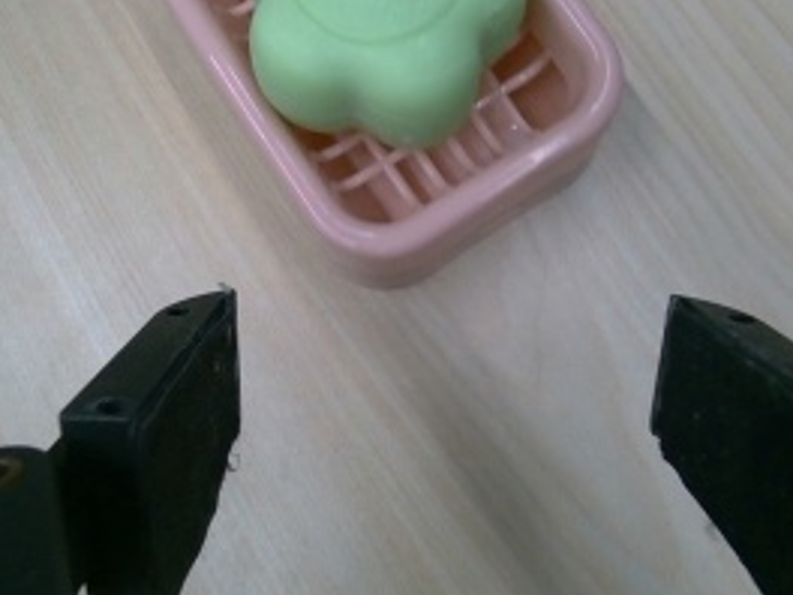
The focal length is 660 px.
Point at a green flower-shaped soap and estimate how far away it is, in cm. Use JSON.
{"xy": [391, 1], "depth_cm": 13.7}
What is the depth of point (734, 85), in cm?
18.6
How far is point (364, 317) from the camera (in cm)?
18.0
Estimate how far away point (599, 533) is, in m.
0.17
